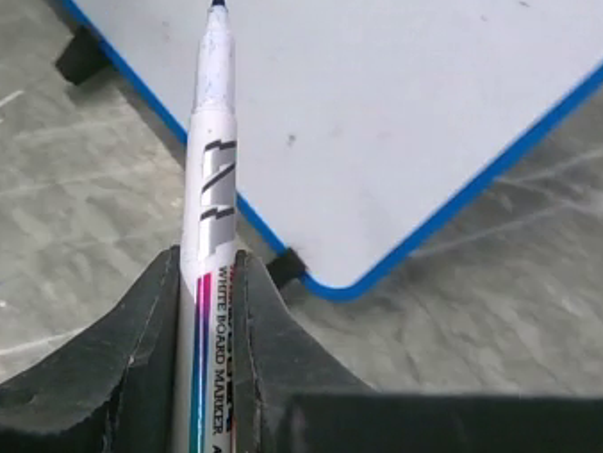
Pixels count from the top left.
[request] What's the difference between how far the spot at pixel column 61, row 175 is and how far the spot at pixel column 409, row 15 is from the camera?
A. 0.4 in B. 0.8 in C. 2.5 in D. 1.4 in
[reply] C. 2.5 in
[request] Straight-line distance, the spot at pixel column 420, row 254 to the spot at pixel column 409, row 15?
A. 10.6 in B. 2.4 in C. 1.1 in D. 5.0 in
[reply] D. 5.0 in
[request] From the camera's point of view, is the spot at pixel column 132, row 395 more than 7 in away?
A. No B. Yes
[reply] A. No
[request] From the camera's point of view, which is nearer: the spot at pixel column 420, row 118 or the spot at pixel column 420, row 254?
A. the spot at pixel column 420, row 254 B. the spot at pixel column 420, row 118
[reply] B. the spot at pixel column 420, row 118
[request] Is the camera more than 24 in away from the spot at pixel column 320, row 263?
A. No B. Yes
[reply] A. No
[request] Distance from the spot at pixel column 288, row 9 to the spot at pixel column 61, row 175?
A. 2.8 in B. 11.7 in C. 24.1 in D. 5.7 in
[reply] D. 5.7 in
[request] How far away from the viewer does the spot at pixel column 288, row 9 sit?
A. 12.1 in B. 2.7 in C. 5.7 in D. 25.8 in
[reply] A. 12.1 in
